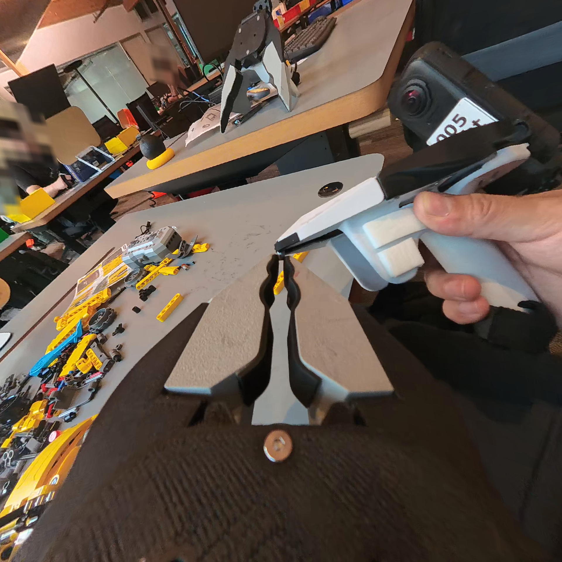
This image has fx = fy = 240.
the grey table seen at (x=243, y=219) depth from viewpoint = 380 mm
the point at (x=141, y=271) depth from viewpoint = 387 mm
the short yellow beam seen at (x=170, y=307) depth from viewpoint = 295 mm
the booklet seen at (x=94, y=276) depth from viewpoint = 494 mm
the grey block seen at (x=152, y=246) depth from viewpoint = 376 mm
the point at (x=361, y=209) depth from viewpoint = 125 mm
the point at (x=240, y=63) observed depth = 405 mm
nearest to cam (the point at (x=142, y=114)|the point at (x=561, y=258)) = The point at (x=561, y=258)
